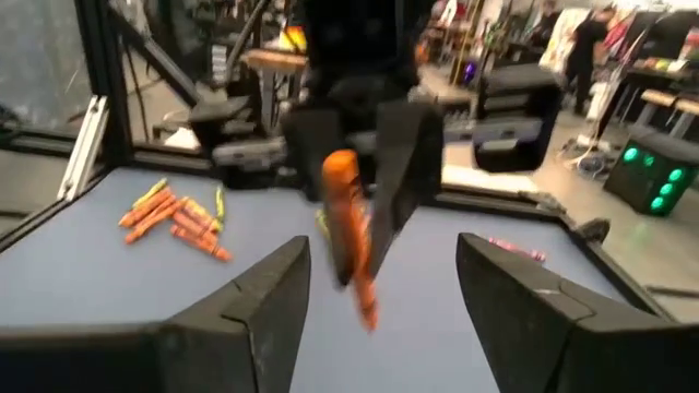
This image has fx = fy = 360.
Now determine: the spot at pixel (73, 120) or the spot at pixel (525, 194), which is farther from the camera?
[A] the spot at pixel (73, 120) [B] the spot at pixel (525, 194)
[A]
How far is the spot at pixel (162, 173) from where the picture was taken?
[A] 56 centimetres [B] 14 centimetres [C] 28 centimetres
[A]
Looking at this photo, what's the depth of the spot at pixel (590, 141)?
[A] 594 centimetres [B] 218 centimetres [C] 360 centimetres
[C]
